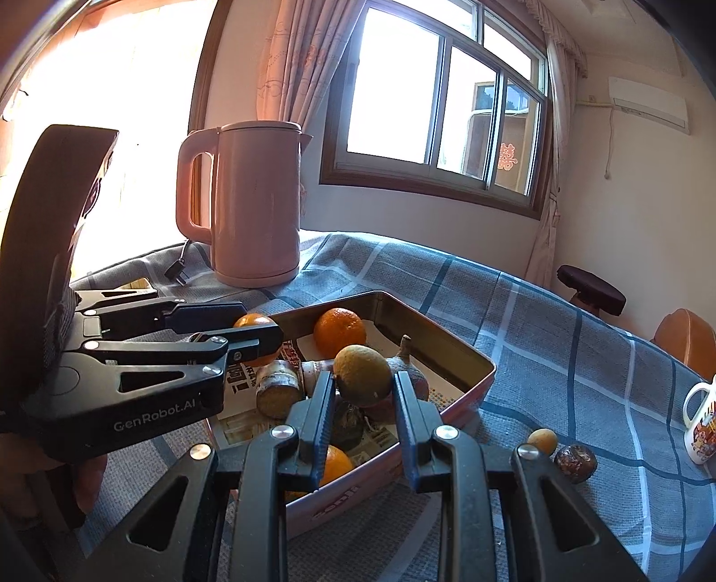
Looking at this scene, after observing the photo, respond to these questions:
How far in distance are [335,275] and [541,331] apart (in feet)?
0.96

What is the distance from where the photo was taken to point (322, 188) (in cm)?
105.5

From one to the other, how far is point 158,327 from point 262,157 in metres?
0.26

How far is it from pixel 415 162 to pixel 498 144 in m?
0.71

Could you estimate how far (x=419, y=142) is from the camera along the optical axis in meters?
1.24

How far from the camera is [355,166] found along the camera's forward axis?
1.12 m

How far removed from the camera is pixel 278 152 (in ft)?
0.99

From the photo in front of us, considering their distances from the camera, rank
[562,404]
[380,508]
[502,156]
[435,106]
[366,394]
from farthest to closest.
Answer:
[502,156]
[435,106]
[562,404]
[380,508]
[366,394]

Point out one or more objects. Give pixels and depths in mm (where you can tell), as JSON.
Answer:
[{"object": "small yellow fruit", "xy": [542, 440], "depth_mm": 160}, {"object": "dark wrinkled fruit", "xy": [574, 462]}, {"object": "yellow-green citrus fruit", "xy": [362, 375], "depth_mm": 112}, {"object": "tin", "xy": [465, 353], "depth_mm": 219}]

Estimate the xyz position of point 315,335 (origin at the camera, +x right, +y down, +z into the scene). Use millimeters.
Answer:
(-40, 24, 240)

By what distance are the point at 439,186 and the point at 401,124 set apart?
382mm

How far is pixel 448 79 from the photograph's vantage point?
3.434 ft

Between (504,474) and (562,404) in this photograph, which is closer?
(504,474)

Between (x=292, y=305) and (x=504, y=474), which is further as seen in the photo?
(x=292, y=305)

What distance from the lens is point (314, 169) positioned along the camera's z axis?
1.00 m

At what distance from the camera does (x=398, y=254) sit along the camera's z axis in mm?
400

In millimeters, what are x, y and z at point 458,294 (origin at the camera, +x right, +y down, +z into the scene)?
(128, -18, 345)

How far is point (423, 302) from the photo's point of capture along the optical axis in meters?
0.35
